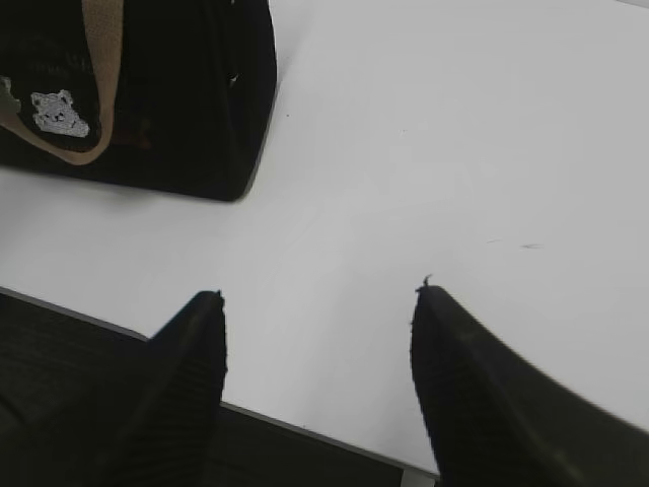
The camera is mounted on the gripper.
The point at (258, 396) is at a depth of 0.320 m.
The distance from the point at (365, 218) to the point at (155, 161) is 0.163 m.
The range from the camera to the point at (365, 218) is 0.394 m.
